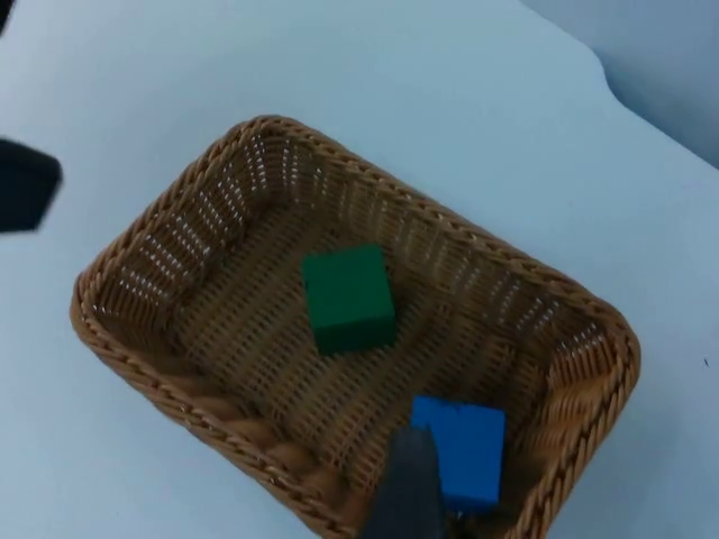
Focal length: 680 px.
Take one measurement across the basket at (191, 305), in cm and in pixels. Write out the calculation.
Real size ~ 19.3 cm
Edge pixels: (262, 484), (436, 205)
Size in the image = sqrt((436 - 262)**2 + (484 - 205)**2) = 329 px
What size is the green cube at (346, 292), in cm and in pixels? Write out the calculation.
Real size ~ 6.5 cm
Edge pixels: (339, 251), (358, 349)
Size in the image = sqrt((358 - 339)**2 + (349 - 251)**2) = 100 px
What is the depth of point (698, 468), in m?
0.41
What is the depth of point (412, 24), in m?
0.57
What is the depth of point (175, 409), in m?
0.37
